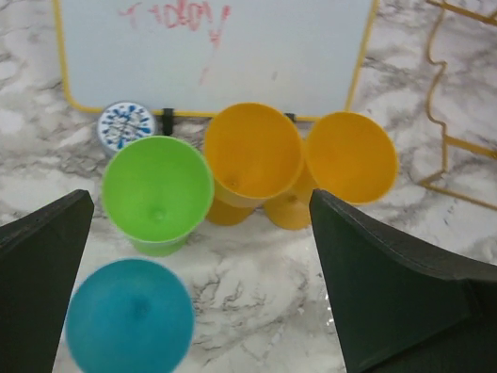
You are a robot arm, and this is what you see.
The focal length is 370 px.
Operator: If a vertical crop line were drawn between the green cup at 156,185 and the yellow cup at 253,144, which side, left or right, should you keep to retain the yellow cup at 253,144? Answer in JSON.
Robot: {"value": "right"}
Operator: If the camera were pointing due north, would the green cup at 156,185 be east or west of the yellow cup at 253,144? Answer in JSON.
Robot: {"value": "west"}
